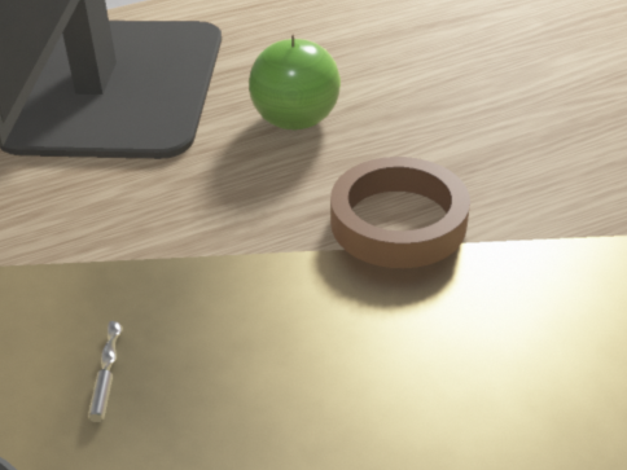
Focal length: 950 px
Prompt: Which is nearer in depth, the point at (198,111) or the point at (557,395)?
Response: point at (557,395)

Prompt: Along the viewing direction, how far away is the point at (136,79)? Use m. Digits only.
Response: 0.863

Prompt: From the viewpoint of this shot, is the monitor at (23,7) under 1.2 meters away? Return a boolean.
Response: True

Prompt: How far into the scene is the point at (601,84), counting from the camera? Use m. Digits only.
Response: 0.858

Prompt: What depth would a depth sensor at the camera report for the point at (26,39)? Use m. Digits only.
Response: 0.630

